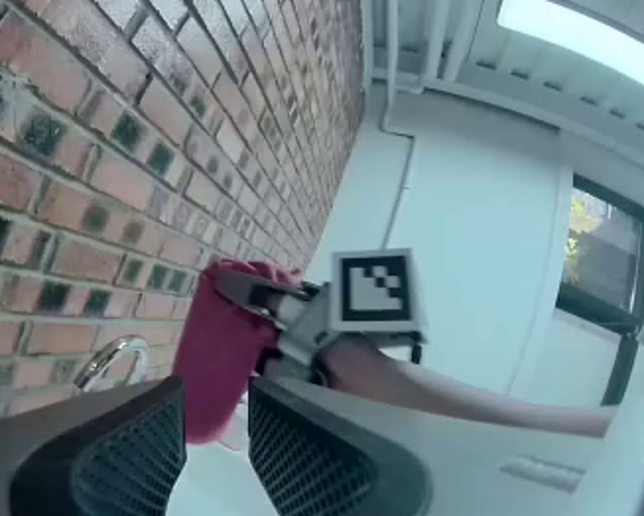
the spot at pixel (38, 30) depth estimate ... 14.1 centimeters
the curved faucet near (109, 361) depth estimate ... 28.9 centimeters
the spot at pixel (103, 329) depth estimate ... 36.8 centimeters
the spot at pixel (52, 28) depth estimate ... 15.2 centimeters
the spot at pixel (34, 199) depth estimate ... 20.2 centimeters
